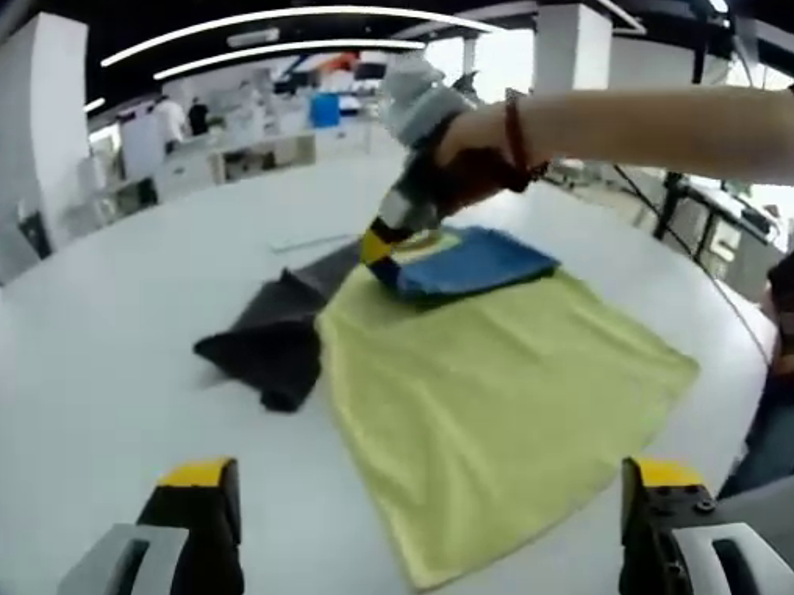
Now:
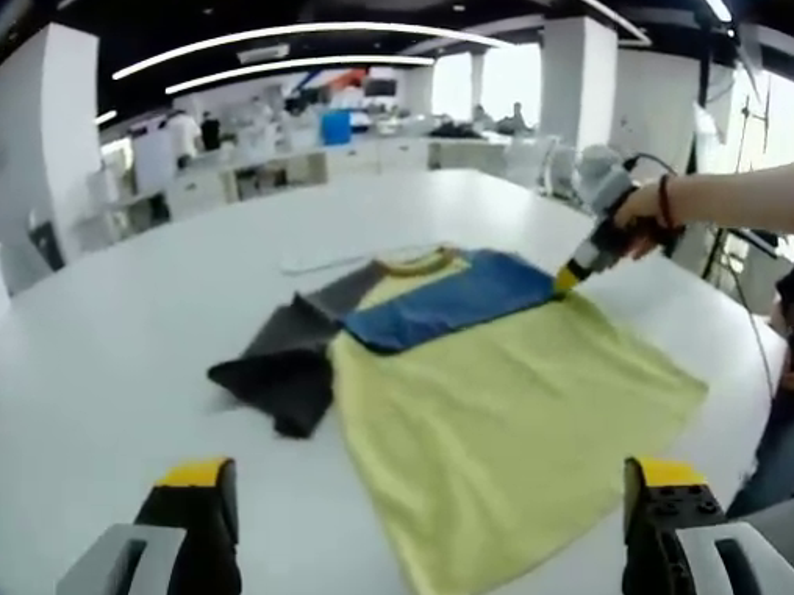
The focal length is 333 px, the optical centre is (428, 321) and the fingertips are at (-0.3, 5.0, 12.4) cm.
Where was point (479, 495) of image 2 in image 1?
[469, 469]
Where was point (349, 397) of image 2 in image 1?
[337, 369]
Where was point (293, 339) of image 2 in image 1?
[280, 313]
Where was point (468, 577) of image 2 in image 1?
[459, 552]
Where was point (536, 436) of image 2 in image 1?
[527, 409]
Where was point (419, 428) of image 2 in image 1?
[408, 401]
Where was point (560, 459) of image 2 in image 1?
[551, 433]
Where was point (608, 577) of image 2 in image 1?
[603, 557]
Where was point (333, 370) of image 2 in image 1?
[321, 343]
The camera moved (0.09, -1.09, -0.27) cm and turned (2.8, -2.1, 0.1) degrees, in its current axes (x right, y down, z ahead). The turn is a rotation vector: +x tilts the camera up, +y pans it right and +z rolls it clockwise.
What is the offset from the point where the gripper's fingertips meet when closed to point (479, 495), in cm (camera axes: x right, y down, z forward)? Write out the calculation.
Same point in image 1: (469, 469)
Lens distortion: too large to triangulate
Estimated depth ≈ 21.2 cm
Right of the camera ≈ 3.6 cm
Down from the camera ≈ 12.4 cm
Offset = (right, down, depth) - fingertips = (3.6, 12.4, 21.2) - (-0.3, 5.0, 12.4) = (3.9, 7.4, 8.8) cm
Between the fingers? no
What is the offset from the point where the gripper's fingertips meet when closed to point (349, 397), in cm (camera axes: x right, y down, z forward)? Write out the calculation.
Same point in image 1: (337, 369)
Lens distortion: too large to triangulate
Estimated depth ≈ 28.0 cm
Right of the camera ≈ -6.9 cm
Down from the camera ≈ 6.6 cm
Offset = (right, down, depth) - fingertips = (-6.9, 6.6, 28.0) - (-0.3, 5.0, 12.4) = (-6.6, 1.6, 15.6) cm
Between the fingers? no
